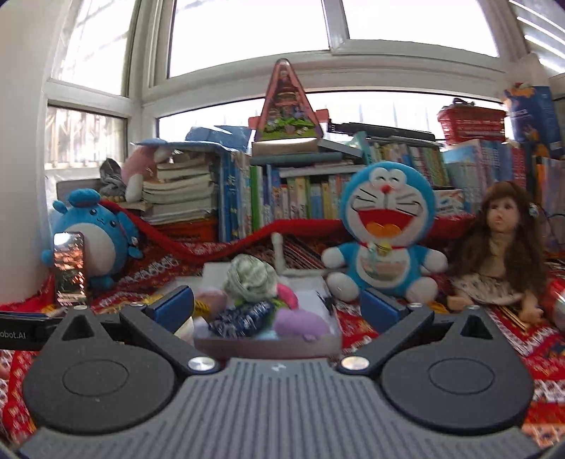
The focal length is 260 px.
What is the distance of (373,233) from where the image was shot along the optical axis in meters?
0.415

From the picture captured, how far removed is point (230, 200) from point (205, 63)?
606 millimetres

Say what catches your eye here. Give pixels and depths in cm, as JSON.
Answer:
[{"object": "white tray", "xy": [268, 341], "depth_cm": 28.6}, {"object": "green-white crumpled cloth", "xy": [251, 282], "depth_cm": 36.1}]

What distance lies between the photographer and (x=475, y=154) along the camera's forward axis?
0.514m

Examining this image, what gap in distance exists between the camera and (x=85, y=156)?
2.048 feet

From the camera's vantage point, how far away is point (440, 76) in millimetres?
627

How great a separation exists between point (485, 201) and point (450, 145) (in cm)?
29.4

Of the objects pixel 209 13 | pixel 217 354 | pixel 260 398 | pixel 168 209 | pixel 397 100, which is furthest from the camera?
pixel 209 13

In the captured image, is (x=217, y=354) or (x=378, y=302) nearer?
(x=378, y=302)

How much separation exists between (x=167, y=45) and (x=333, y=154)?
828mm

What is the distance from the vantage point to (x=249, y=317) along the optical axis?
31.7 cm

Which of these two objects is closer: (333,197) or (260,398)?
(260,398)

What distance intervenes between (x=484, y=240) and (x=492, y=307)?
11.9 cm

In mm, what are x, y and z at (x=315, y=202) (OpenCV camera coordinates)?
(87, -54, 626)

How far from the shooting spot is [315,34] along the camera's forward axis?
0.724m

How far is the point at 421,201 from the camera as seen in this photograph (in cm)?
37.6

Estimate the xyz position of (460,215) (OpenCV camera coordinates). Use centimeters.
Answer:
(39.8, -2.0, 47.9)

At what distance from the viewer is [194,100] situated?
0.797m
